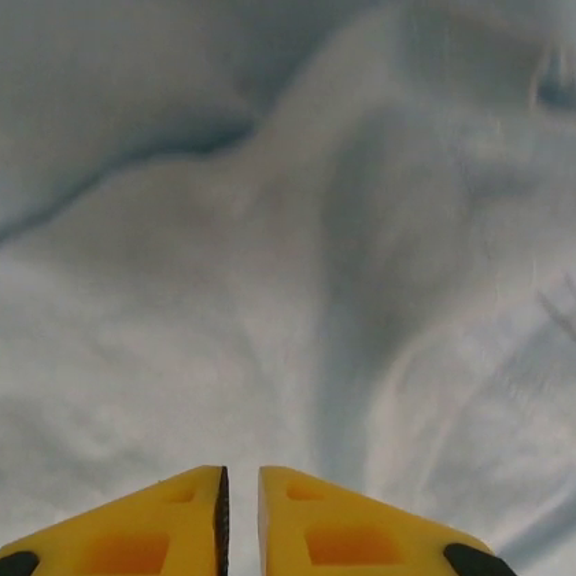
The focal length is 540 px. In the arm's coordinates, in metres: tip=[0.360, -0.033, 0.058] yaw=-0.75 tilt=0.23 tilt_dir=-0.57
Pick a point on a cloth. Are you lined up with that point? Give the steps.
Cloth: at (342, 321)
Going straight down, the gripper lands at: (202, 373)
Gap right in the image: about 0.034 m
Gap up in the image: about 0.010 m
Image right, in the arm's axes = (cos(yaw), sin(yaw)) = (cos(-0.75), sin(-0.75)) = (0.732, -0.682)
Image up, in the arm's axes = (-sin(yaw), cos(yaw)) = (0.682, 0.732)
Move = gap right * image right + gap up * image up = 0.034 * (0.732, -0.682) + 0.010 * (0.682, 0.732) = (0.032, -0.016) m
New position = tip + move = (0.360, -0.033) + (0.032, -0.016) = (0.392, -0.049) m
Distance to move = sqrt(0.032^2 + (-0.016)^2) = 0.036 m
Lined up (within 0.02 m)? 0.036 >= 0.02, so no
